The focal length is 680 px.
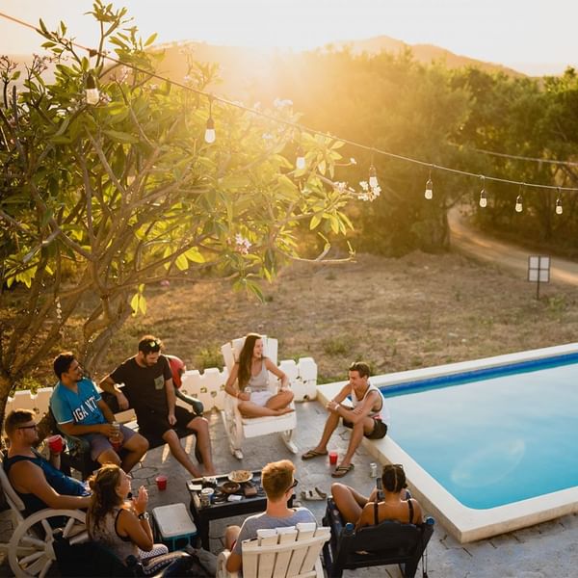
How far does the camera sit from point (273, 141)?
5.71 meters

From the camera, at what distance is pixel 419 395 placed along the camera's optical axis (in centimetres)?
909

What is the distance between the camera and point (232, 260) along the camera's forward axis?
6.39 m

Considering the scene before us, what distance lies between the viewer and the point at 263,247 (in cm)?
670

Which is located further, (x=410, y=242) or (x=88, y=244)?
(x=410, y=242)

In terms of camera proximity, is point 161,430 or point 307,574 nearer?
point 307,574

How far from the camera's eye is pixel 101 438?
600 centimetres

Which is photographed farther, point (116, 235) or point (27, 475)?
point (116, 235)

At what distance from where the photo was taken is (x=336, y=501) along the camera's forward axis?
202 inches

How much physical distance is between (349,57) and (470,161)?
554 centimetres

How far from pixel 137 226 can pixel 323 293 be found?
10146 mm

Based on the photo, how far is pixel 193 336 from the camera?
1294 cm

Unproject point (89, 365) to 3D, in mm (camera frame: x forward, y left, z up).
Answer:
(7035, 2083, -798)

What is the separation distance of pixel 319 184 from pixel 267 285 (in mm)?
11154

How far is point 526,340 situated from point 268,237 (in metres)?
7.30

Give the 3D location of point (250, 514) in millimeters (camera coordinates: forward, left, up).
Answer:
(5898, 332, -1974)

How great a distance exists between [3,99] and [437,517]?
17.3 feet

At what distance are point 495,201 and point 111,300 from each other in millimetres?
22173

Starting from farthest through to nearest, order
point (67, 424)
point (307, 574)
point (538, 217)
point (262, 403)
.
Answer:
point (538, 217), point (262, 403), point (67, 424), point (307, 574)

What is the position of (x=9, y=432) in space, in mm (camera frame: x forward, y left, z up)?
(4895, 2029, -1037)

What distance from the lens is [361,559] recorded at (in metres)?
4.77

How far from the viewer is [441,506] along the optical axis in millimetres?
5863

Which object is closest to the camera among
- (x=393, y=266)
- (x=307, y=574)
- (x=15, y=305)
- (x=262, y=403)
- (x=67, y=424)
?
(x=307, y=574)
